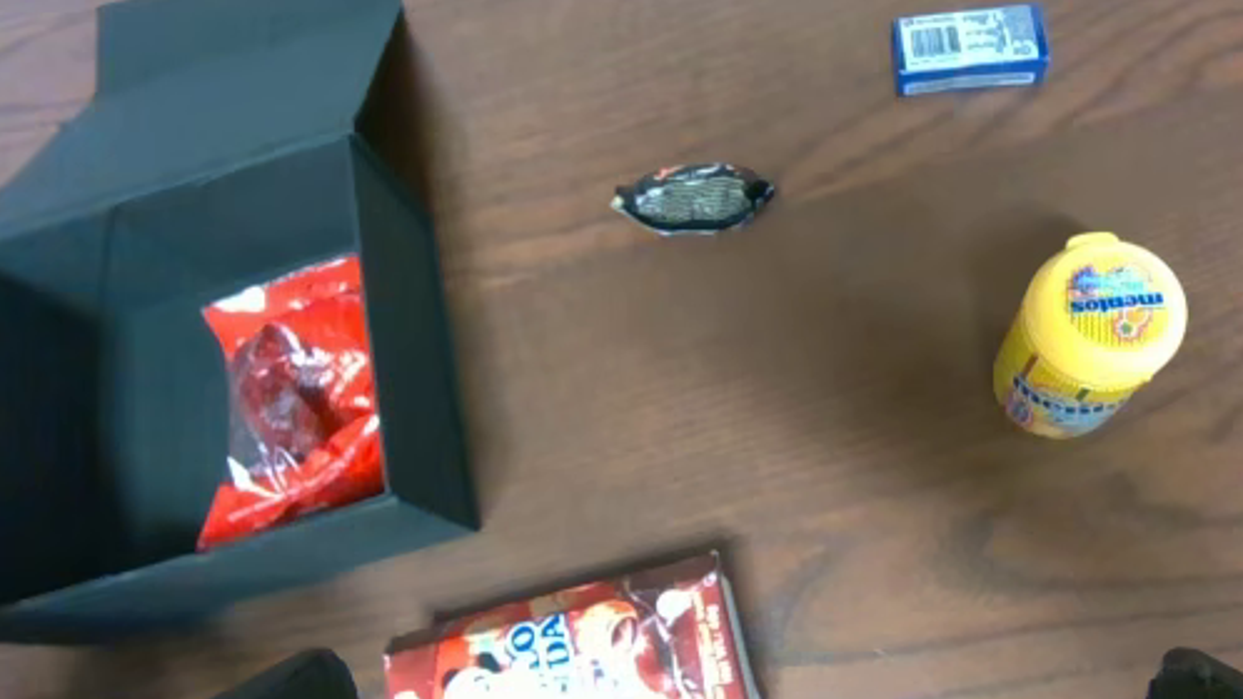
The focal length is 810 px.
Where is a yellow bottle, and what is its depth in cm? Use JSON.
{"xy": [1099, 323], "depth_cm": 29.0}
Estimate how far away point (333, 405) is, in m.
0.365
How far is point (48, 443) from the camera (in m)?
0.386
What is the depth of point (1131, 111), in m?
0.422
